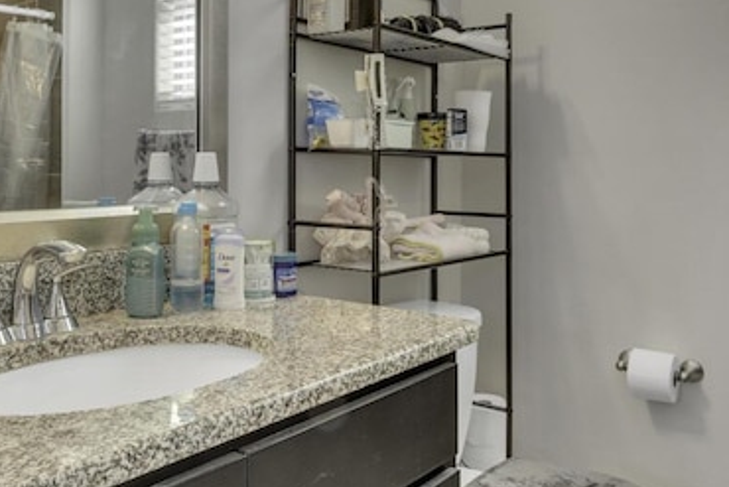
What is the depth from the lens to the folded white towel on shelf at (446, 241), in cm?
185.6
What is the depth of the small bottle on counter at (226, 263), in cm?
133.9
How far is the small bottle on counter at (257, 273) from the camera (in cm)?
138.6
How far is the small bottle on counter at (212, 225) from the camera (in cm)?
148.0
